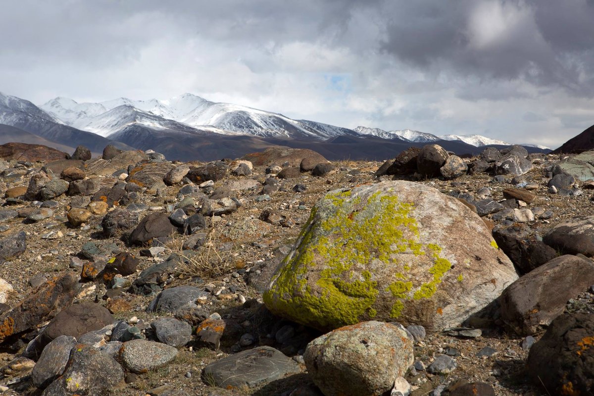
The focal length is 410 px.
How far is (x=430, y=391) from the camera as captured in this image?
3.54 meters

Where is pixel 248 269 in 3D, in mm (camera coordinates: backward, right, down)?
(-7680, -912, 1329)

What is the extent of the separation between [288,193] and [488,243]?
8.18 meters

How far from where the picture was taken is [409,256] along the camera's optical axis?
458 cm

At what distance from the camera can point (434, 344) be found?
426 centimetres

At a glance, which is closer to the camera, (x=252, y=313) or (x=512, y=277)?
(x=512, y=277)

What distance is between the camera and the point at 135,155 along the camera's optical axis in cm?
2250

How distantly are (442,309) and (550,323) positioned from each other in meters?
1.00

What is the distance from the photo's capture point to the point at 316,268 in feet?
15.7

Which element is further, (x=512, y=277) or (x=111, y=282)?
(x=111, y=282)

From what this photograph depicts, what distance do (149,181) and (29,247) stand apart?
557cm

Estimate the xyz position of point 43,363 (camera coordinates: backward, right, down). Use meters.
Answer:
(-5.10, -3.15, 2.06)

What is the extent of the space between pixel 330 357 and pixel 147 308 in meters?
4.48

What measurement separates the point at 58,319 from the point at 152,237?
429cm

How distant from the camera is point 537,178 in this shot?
1007 cm

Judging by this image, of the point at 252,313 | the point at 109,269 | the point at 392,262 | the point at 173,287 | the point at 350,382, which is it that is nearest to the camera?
the point at 350,382

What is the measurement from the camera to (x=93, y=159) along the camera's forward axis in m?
23.7

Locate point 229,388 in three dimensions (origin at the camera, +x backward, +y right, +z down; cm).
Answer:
(-427, -70, 198)

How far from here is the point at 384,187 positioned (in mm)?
5246

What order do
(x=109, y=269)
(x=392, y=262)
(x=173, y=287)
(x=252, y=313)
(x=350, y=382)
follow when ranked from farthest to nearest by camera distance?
(x=109, y=269)
(x=173, y=287)
(x=252, y=313)
(x=392, y=262)
(x=350, y=382)

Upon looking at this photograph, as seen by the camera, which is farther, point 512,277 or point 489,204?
point 489,204

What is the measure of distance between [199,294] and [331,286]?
3.12 metres

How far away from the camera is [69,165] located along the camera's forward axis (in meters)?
21.1
